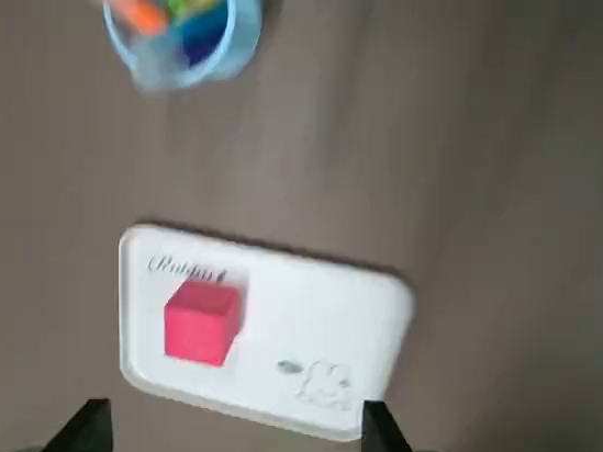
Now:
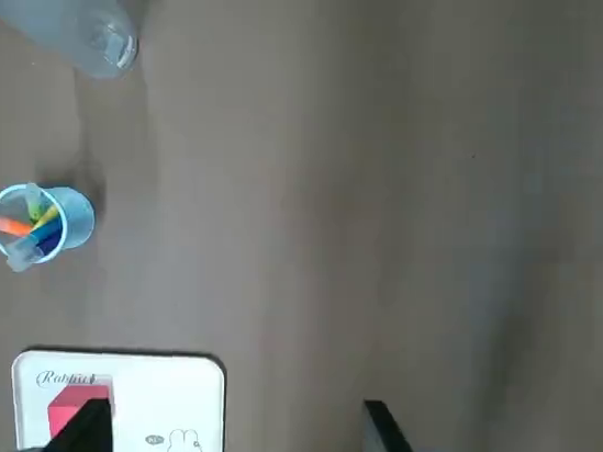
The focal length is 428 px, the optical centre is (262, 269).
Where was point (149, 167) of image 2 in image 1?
out of view
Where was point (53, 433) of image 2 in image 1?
[168, 342]
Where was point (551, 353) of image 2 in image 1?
out of view
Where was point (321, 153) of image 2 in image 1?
out of view
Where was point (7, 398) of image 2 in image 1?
[111, 282]
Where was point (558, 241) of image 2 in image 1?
out of view
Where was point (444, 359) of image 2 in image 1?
out of view
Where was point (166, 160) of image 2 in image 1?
out of view
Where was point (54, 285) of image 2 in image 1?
[185, 136]
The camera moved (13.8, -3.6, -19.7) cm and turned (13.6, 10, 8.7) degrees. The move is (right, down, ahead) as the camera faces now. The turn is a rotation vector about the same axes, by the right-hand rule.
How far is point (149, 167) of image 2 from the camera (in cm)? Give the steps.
In image 1: out of view, so can't triangulate
Depth by eye ~ 56.6 cm
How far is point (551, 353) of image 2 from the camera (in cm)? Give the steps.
In image 1: out of view, so can't triangulate
Depth by eye ~ 62.5 cm
